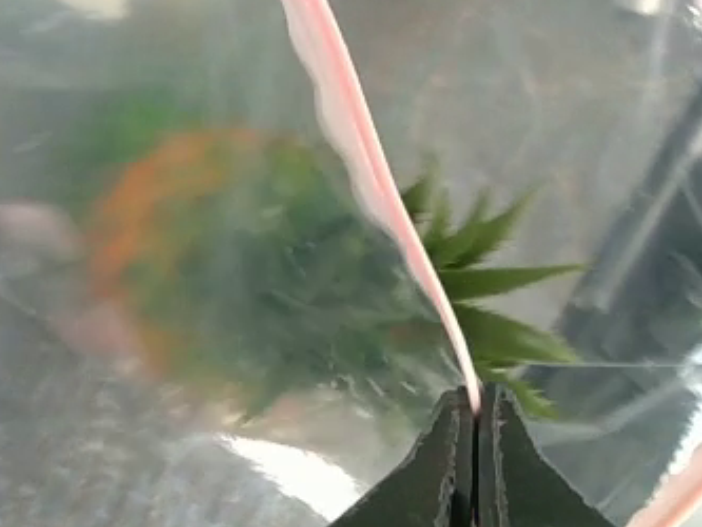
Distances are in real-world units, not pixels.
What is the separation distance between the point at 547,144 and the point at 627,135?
0.232 ft

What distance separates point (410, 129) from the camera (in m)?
0.505

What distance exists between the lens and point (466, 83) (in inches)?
20.87

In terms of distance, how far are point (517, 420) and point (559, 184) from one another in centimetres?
44.3

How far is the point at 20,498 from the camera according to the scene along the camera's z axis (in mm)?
382

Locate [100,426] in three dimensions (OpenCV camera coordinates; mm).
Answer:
(-114, 76, 401)

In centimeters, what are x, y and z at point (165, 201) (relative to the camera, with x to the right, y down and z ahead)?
(-8.7, -2.9, 41.7)

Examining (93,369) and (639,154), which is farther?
(639,154)

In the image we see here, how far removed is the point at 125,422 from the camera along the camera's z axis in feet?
1.332

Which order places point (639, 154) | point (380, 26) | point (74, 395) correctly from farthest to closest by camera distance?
1. point (639, 154)
2. point (380, 26)
3. point (74, 395)

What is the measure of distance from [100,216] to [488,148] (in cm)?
23.9

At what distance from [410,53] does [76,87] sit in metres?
0.197

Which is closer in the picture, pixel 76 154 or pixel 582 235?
pixel 76 154

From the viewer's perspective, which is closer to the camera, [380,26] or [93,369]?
[93,369]

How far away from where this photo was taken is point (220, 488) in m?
0.417

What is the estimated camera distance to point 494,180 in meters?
0.524

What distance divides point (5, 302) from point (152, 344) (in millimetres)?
65

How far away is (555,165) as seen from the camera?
54.4cm

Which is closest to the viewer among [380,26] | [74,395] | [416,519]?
[416,519]

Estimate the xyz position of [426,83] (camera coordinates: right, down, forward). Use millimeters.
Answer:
(48, -111, 516)

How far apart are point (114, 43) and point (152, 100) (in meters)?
0.033

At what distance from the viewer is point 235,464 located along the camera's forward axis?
42.3 centimetres

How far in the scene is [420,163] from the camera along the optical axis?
504mm
